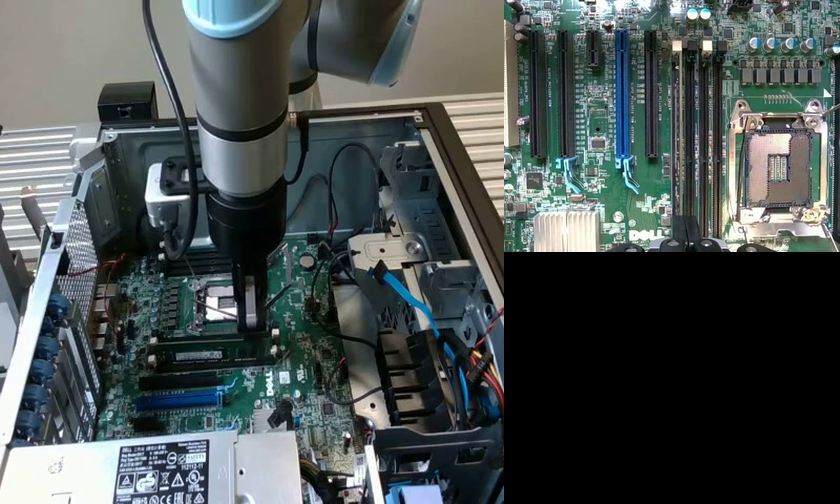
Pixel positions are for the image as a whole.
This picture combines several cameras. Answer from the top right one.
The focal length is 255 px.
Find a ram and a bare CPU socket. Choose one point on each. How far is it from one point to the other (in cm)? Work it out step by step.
Ram: at (678, 132), depth: about 18.8 cm
Bare CPU socket: at (780, 163), depth: about 19.2 cm
Difference across the image: about 8.1 cm
Depth difference = 19.2 - 18.8 = 0.4 cm
Straight-line distance = sqrt(difference across the image^2 + depth difference^2) = sqrt(8.1^2 + 0.4^2) = 8.1 cm
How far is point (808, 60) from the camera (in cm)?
19.0
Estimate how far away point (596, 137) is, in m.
0.19
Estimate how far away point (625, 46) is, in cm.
17.8
